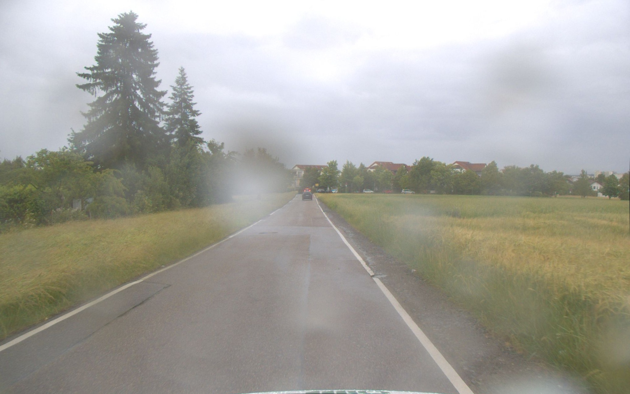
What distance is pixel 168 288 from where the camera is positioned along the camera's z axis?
9043mm

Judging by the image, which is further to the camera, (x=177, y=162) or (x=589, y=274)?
(x=177, y=162)

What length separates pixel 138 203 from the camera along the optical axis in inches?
1628

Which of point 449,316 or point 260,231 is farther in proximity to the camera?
point 260,231

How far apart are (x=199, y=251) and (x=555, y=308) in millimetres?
11595

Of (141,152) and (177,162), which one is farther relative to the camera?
(141,152)

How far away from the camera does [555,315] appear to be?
5.04 meters

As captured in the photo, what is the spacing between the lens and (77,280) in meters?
8.26

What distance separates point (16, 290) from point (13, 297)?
1.36 metres

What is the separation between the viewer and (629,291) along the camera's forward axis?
5.00m

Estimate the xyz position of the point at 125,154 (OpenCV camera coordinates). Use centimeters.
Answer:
(-1894, -363, 5151)

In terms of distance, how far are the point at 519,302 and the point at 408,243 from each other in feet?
22.7

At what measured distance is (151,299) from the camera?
7954 millimetres

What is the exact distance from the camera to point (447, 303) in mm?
7484

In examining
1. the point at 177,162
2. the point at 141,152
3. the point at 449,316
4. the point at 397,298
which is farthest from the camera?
the point at 141,152

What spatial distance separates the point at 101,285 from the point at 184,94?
51.1 metres

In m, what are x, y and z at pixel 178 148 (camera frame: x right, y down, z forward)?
(-15.15, -4.60, 56.54)

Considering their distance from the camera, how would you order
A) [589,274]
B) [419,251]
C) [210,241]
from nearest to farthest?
[589,274] → [419,251] → [210,241]

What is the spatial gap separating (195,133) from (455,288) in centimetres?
5353

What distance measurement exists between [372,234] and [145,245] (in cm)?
824

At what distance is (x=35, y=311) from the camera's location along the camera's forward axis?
7.14 meters

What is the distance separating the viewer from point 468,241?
9.72 metres

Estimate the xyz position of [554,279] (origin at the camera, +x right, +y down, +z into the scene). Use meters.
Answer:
(2.64, 0.93, 5.98)
